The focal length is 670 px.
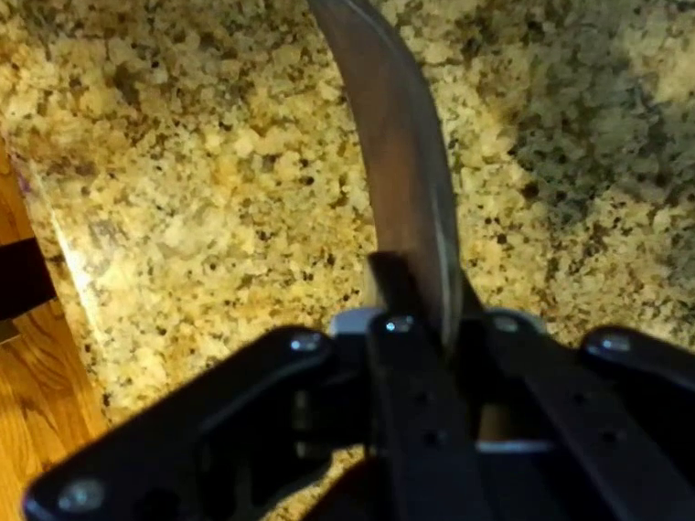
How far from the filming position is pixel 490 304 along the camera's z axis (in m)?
0.344

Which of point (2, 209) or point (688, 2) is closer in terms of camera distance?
point (688, 2)

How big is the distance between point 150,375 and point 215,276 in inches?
2.45

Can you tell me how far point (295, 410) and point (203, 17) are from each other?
25.4 centimetres

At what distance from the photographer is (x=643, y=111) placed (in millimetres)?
335

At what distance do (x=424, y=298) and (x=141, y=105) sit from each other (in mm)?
227

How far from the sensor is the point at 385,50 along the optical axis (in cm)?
15.0

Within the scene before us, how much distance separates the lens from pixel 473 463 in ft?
0.274

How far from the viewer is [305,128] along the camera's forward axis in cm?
32.8

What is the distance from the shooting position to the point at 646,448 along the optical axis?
0.090 meters

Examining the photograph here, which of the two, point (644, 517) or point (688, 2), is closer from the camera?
point (644, 517)

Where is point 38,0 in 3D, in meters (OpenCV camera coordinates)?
(-0.150, -0.127, 0.314)

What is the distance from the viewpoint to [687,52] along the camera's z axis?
1.091ft

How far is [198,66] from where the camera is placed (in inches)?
12.66

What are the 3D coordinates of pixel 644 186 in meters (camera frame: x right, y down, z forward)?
(0.144, -0.037, 0.340)

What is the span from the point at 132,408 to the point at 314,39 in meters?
0.209

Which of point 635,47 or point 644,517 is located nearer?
point 644,517

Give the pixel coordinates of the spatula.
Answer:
(395, 126)
